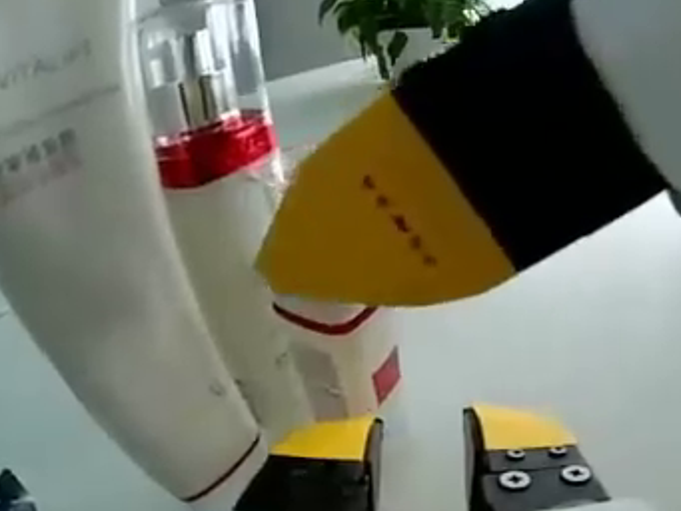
1. What's the distance from my viewpoint to the bottle at (226, 198), in metres?
0.111m
2. The tube at (76, 198) — depth, in metres?
0.076m
3. How far is the point at (236, 174) from where the picture was taken, in metres?
0.112m
4. Say how far the tube at (76, 198) is from the bottle at (226, 198). (in metres)
0.043m
5. Estimate the distance from the camera to the point at (218, 330). (in metres)
0.128m
